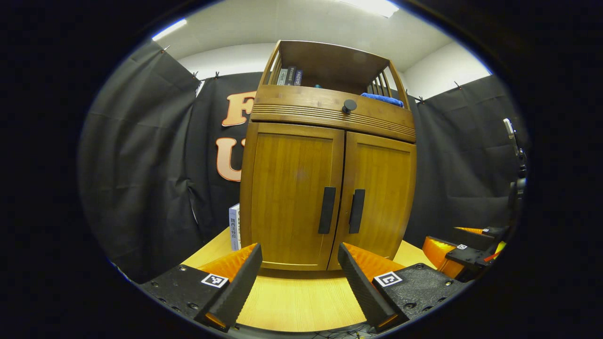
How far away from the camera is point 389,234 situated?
0.412m

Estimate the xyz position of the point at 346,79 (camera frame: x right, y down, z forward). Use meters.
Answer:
(0.285, -0.660, 0.734)

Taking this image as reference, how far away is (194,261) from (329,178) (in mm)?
654

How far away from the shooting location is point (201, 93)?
86.1 centimetres

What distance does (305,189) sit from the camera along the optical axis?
401 millimetres

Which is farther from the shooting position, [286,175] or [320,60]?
[320,60]

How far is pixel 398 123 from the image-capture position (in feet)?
1.343

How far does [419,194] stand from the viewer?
0.926m

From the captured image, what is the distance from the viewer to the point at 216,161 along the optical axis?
3.033ft

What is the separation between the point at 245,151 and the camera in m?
0.385

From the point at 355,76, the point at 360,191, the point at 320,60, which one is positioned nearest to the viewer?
the point at 360,191

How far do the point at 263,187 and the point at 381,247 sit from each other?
0.463 metres

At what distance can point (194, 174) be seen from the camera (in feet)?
2.827

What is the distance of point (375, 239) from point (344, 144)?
1.199 ft

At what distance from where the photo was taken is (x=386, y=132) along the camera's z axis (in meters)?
0.408

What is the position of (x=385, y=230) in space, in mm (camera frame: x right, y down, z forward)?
(283, 216, 411)

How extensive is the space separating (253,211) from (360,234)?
0.333m

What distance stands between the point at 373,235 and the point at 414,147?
1.215 feet

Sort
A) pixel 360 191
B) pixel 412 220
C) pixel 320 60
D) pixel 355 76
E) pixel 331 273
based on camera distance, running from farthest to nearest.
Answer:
pixel 412 220 → pixel 355 76 → pixel 320 60 → pixel 331 273 → pixel 360 191

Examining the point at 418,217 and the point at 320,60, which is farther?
the point at 418,217

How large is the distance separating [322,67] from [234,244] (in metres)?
1.159

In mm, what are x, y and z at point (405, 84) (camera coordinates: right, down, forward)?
(1075, -1036, 996)

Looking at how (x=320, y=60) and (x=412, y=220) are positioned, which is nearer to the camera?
(x=320, y=60)
